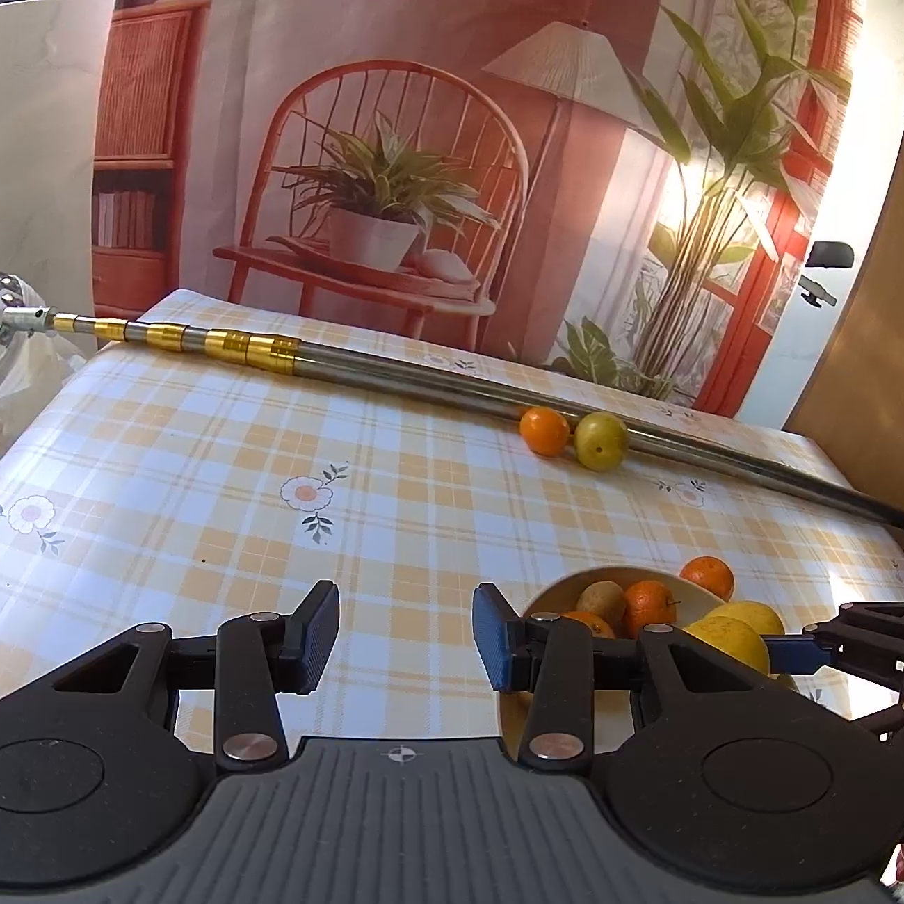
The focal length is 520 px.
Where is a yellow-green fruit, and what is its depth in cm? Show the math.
Location: (599, 434)
Endpoints: (601, 412), (601, 471)
Apparent size = 471 - 412 = 59 px
True size ≈ 4.6 cm
Depth = focal length · true size / apparent size = 520 · 4.6 / 59 = 40.5 cm
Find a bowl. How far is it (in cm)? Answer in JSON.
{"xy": [696, 603], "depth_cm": 26.8}
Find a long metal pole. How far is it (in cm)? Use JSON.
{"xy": [291, 356], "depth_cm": 40.4}
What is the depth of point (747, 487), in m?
0.441
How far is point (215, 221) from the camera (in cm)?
74.3
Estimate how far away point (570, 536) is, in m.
0.331
